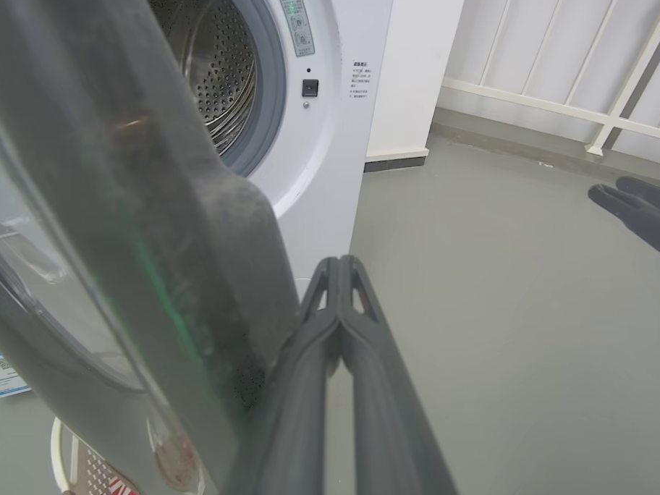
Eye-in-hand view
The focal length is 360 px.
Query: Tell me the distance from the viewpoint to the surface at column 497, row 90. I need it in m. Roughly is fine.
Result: In this image, the depth of the surface at column 497, row 90 is roughly 1.76 m.
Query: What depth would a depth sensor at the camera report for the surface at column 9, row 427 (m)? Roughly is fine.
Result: Relative to the camera, the surface at column 9, row 427 sits at a depth of 0.56 m.
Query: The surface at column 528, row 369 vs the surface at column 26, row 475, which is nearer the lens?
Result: For the surface at column 528, row 369 versus the surface at column 26, row 475, closer to the camera is the surface at column 26, row 475.
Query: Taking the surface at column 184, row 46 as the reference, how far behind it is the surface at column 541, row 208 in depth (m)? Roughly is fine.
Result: Subtracting the depth of the surface at column 184, row 46 from that of the surface at column 541, row 208 gives 0.55 m.
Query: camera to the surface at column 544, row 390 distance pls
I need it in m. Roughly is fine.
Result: The distance between the lens and the surface at column 544, row 390 is 0.69 m.
